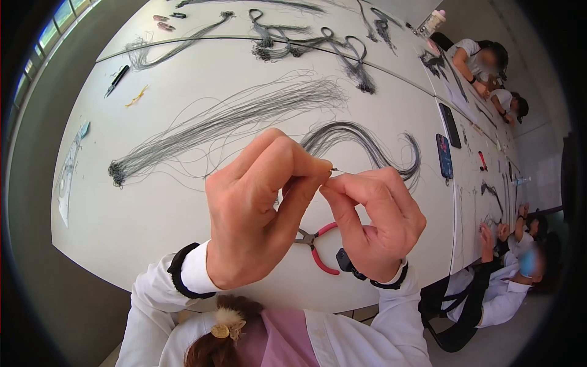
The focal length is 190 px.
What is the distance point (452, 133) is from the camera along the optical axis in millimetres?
453

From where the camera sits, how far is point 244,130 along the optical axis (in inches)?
12.48

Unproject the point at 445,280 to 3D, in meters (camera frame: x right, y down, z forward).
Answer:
(0.781, 0.504, 0.600)

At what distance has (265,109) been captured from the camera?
1.090 ft

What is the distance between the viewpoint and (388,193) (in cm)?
10.8

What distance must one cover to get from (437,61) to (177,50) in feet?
3.477

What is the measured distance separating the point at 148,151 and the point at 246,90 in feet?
0.736

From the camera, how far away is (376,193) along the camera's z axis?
0.106 meters

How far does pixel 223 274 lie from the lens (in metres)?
0.114

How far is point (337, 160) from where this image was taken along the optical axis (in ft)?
2.546

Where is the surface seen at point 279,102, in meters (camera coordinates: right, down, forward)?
(-0.022, -0.148, 0.340)

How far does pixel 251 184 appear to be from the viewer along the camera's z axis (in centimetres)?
8.7

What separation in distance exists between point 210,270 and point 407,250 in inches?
5.55

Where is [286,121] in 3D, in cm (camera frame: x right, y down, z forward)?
(-0.7, -10.9, 33.7)

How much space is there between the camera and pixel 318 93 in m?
0.363
